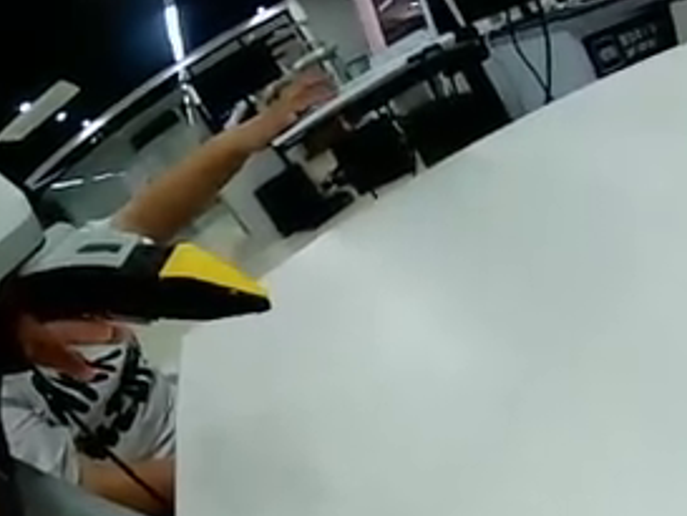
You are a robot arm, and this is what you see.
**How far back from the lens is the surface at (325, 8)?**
5292 millimeters

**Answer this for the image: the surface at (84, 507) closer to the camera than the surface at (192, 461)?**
yes

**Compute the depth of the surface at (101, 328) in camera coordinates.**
261 millimeters

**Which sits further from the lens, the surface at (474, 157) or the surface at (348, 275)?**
the surface at (474, 157)

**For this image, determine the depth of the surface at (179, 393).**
384 millimeters

